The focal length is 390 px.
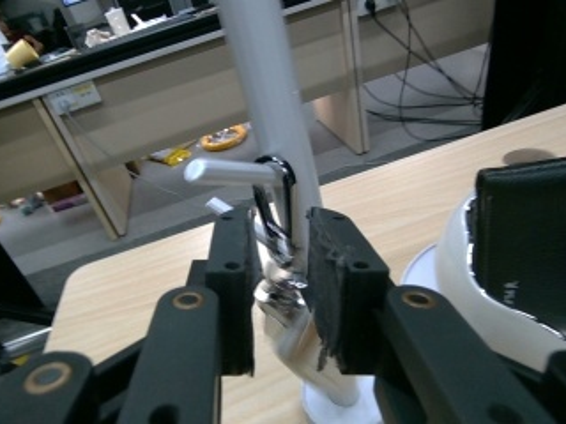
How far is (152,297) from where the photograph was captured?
38.2cm

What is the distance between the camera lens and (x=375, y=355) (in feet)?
0.268

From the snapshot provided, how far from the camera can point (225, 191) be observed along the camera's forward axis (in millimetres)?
1784

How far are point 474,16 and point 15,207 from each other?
2.543 metres

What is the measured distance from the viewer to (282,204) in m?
0.141

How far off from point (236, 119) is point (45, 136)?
2.398ft

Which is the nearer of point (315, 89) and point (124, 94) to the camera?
point (124, 94)

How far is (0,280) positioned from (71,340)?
3.094 ft

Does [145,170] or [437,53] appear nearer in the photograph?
[437,53]

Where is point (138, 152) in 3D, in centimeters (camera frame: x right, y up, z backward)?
(-58.2, 23.9, -150.0)

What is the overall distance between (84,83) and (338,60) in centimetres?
96.2

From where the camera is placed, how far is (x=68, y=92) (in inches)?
51.41

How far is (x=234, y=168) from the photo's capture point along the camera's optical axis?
11.6cm

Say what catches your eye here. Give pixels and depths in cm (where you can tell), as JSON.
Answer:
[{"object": "upright pole", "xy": [264, 80], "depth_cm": 13.1}, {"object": "chrome peg", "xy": [229, 170]}]

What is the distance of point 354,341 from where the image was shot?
0.266ft

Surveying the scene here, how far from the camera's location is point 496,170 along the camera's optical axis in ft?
0.668

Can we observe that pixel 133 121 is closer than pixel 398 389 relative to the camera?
No

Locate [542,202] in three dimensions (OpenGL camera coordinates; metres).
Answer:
(0.129, 0.005, -0.203)
